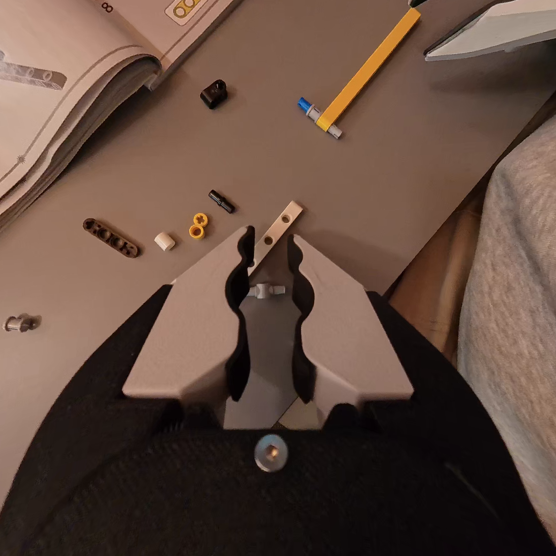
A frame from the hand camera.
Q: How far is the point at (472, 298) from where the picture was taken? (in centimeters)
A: 17.7 cm
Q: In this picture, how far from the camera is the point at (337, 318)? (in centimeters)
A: 8.5 cm
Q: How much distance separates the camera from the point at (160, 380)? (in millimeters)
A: 68 mm
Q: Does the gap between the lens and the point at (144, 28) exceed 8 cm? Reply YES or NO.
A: YES
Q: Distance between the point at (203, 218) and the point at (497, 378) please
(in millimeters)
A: 192 mm
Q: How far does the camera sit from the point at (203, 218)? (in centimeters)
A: 15.3 cm
